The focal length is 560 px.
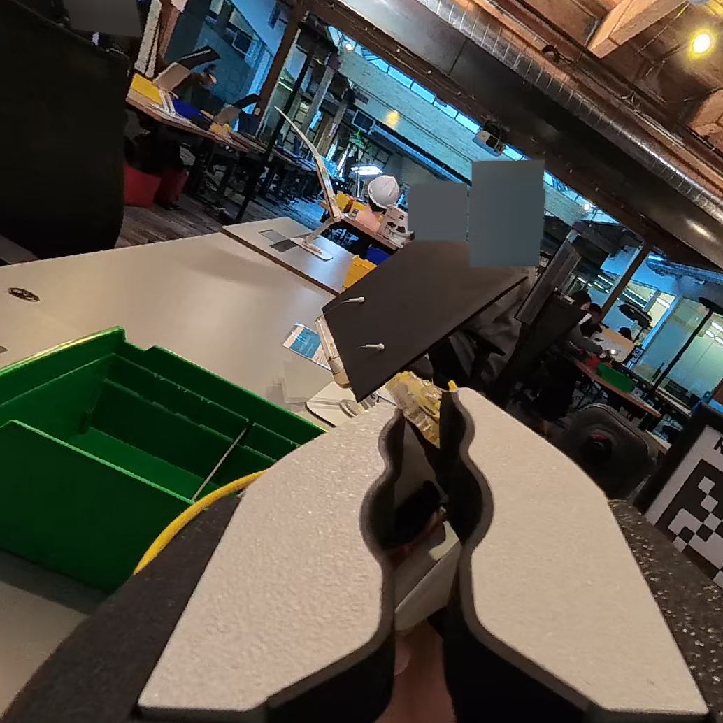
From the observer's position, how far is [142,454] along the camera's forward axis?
56.3 cm

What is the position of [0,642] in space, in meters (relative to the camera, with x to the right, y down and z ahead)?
(-0.204, 0.167, 0.332)

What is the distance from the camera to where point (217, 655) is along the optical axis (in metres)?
0.07

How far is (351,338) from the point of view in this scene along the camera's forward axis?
976mm

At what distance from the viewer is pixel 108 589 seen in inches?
15.47

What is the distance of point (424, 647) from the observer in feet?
0.70

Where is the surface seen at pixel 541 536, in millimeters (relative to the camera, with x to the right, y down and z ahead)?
(28, 28, 81)

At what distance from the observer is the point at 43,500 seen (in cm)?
37.3

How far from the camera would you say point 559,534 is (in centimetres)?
8.1

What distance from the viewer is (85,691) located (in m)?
0.06

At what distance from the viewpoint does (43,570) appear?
392 mm

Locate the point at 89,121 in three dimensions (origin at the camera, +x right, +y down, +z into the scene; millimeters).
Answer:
(-607, -522, 1498)
